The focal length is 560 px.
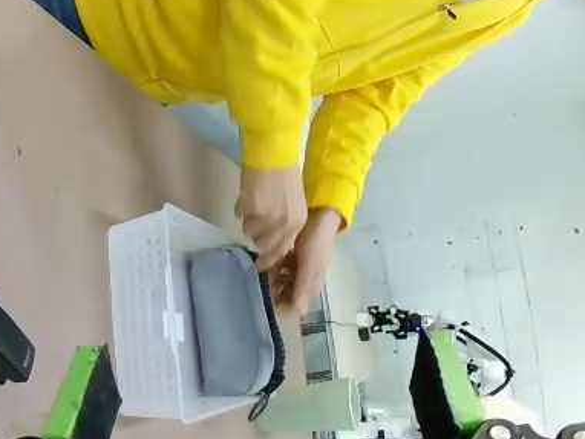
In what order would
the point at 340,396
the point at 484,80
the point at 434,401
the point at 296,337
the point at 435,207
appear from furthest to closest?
the point at 435,207 > the point at 484,80 > the point at 296,337 > the point at 340,396 > the point at 434,401

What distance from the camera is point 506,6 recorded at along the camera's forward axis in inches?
27.67

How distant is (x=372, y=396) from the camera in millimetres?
2500

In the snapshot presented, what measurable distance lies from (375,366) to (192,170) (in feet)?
6.638

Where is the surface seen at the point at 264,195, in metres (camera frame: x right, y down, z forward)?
(-0.031, -0.027, 0.624)

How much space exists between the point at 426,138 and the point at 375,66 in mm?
2863

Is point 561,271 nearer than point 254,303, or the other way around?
point 254,303

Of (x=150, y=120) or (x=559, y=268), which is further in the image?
(x=559, y=268)

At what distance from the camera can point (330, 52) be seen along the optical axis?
2.284 ft

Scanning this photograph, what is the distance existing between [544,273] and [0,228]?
3174 mm

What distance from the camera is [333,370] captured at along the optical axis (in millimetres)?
1775

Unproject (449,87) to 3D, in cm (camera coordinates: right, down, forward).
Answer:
(90.9, -73.4, 303.9)

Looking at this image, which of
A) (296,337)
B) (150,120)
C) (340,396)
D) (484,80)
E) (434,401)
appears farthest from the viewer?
(484,80)

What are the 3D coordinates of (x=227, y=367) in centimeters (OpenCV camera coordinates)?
(-7.4, 17.7, 64.2)

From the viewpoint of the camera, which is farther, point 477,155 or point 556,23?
point 477,155

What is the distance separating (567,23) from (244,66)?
8.755 feet

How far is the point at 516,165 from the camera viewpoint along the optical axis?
130.41 inches

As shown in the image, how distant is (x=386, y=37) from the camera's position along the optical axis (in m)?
0.698

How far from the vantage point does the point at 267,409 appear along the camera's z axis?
85.9 cm

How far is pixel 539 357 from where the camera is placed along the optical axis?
9.540 feet

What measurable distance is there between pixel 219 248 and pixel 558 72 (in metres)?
2.937

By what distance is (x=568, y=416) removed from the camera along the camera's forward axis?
2.753 metres
